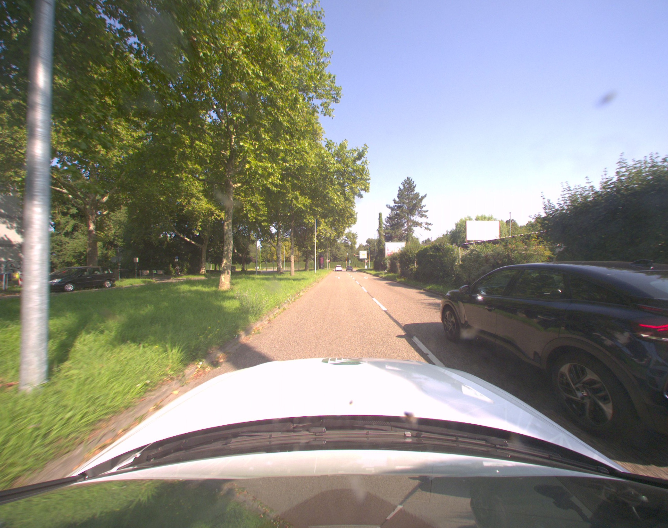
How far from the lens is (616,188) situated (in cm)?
517

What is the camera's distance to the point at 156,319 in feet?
17.0

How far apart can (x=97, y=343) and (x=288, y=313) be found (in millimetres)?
4782

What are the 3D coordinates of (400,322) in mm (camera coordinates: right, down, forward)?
(1669, 1579, 6713)

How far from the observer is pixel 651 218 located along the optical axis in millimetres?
4751

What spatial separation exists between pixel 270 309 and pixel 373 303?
4.06 meters

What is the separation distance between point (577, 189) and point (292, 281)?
13.5 metres

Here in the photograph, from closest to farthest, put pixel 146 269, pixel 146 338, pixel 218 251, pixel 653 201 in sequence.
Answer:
pixel 146 338 → pixel 653 201 → pixel 146 269 → pixel 218 251

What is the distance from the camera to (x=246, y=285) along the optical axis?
44.9ft

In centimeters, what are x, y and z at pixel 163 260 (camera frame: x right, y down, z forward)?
(-2906, -42, 4136)

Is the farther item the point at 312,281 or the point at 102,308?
the point at 312,281

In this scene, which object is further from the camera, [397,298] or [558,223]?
[397,298]

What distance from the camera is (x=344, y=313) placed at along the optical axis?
802 cm

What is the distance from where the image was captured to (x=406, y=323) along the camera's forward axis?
652cm

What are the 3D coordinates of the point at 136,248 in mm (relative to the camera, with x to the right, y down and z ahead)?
(-32706, -2211, 40419)

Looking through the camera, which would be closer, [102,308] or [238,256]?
[102,308]

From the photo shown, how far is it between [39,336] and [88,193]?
292 cm

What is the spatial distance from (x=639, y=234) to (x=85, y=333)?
1048cm

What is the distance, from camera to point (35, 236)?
1038 inches

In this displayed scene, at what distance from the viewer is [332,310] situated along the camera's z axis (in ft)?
27.7

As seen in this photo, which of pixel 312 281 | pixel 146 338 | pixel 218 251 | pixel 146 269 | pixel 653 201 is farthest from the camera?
pixel 218 251

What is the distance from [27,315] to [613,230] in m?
13.3

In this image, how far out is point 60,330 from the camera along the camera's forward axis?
4.55 m
